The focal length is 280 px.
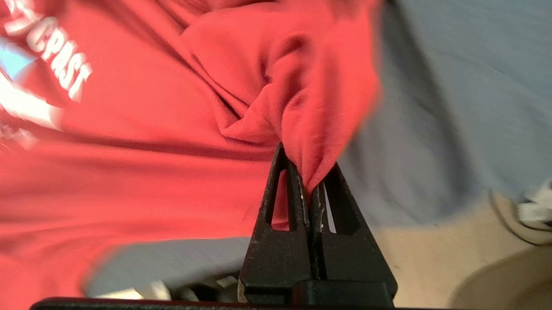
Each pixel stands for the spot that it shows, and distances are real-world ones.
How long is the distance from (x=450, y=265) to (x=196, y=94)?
113.3cm

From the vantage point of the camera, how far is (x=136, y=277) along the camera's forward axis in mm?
241

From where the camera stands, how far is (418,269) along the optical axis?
0.992 metres

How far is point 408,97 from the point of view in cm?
17.0

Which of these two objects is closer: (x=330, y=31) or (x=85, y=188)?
(x=330, y=31)

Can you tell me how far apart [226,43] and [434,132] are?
0.456 feet

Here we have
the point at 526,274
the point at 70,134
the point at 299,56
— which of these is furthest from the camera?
the point at 526,274

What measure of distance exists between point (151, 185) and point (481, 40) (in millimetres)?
234

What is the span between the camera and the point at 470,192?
0.186 m

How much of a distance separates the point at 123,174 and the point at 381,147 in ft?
0.592

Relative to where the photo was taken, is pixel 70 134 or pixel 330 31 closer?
pixel 330 31

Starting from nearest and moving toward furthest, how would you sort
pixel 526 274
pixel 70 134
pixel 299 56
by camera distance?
1. pixel 299 56
2. pixel 70 134
3. pixel 526 274

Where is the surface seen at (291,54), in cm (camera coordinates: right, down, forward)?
(0.7, -5.3, 14.6)

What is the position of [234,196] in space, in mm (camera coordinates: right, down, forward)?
(-30, 28, 194)

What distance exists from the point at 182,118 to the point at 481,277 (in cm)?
122.3

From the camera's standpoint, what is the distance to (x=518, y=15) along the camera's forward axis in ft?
0.541

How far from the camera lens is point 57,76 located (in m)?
0.183

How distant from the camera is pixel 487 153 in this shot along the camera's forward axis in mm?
173

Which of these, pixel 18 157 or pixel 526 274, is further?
pixel 526 274

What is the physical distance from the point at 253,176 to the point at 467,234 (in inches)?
40.86

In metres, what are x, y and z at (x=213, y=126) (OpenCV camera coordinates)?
(-0.043, -0.019, 0.184)

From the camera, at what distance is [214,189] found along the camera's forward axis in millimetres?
194

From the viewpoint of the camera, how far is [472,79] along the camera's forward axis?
0.541ft
